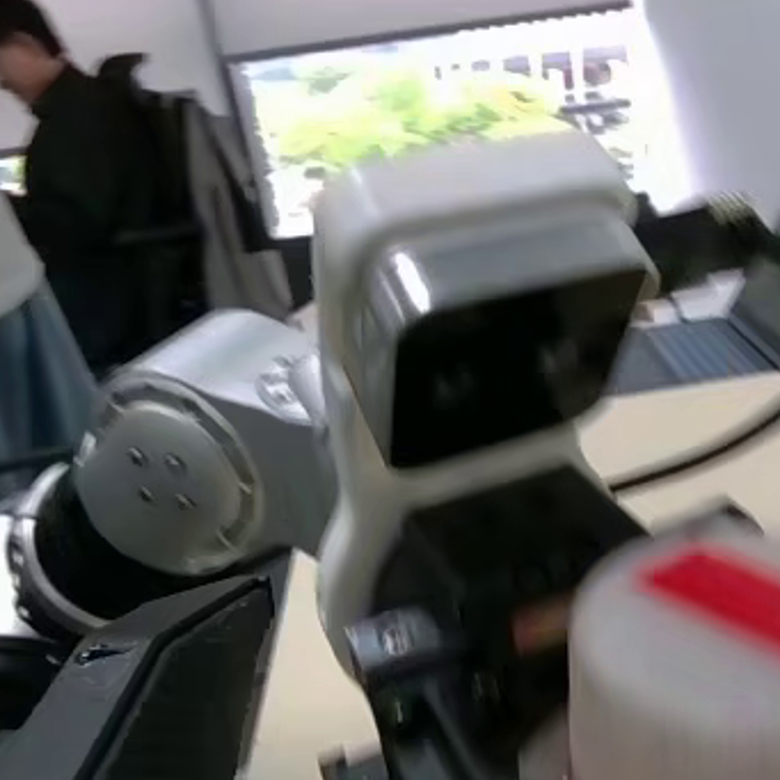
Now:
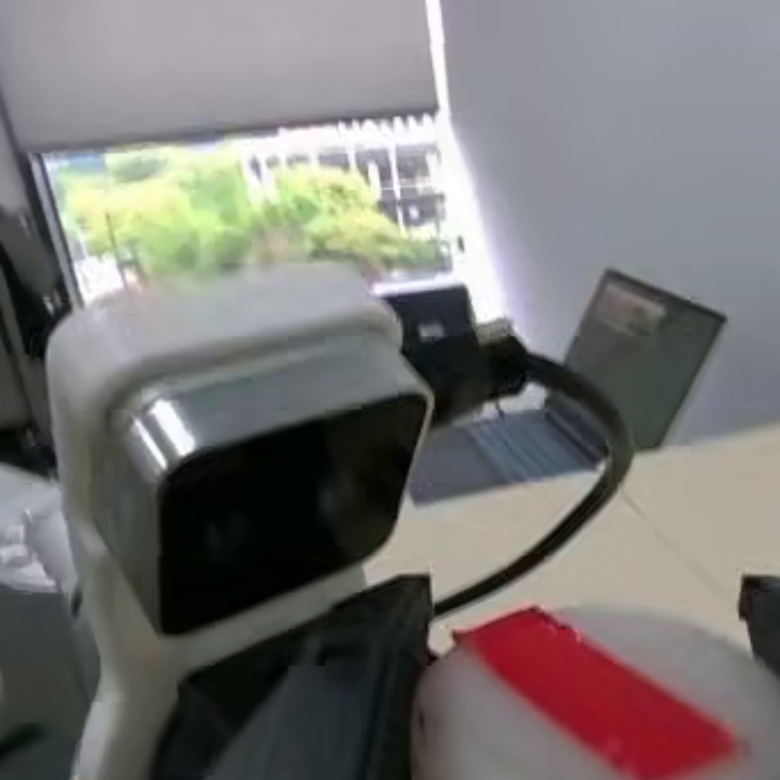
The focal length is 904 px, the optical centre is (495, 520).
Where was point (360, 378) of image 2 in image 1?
moved
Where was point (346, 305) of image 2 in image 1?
moved
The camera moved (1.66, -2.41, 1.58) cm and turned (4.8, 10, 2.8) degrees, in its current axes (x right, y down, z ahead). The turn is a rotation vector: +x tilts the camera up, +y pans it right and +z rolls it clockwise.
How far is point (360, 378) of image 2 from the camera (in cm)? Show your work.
In image 1: it moved, so can't triangulate
Estimated depth ~ 12.4 cm
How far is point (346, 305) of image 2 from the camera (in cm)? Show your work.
In image 1: it moved, so can't triangulate
Estimated depth ~ 12.8 cm
